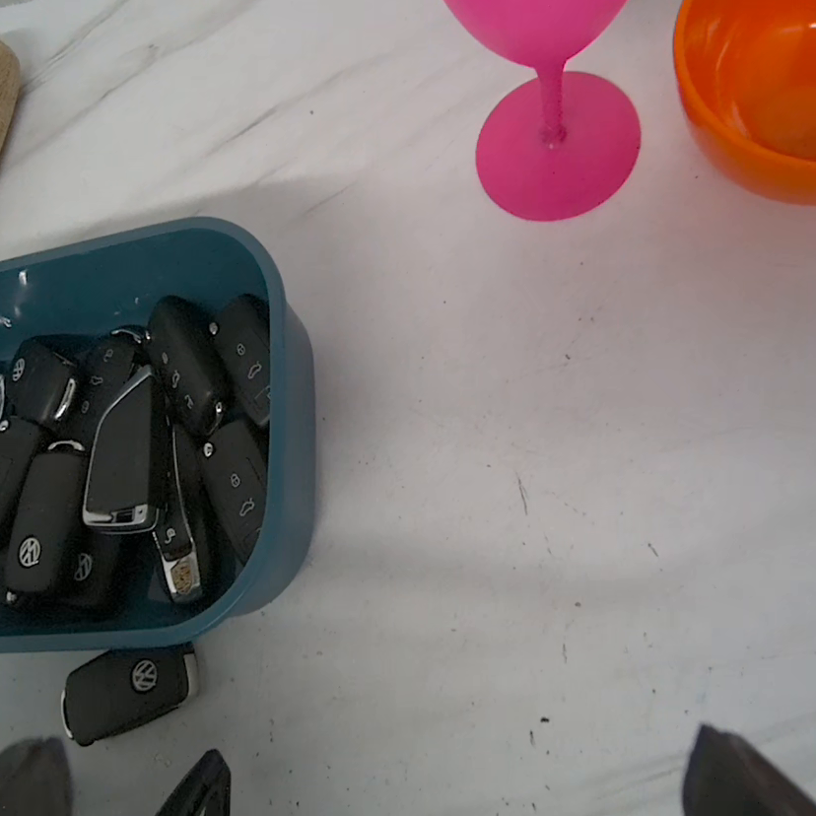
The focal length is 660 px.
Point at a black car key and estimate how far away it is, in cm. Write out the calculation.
Position in the image: (241, 327)
Opposite edges: (238, 297), (243, 411)
Span in the image = √((243 - 238)² + (411 - 297)²) = 114 px
True span ≈ 5.1 cm
Distance = focal length × true span / span in the image = 660 × 5.1 / 114 = 29.5 cm
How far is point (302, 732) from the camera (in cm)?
27.7
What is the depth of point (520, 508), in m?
0.276
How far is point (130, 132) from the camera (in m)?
0.414
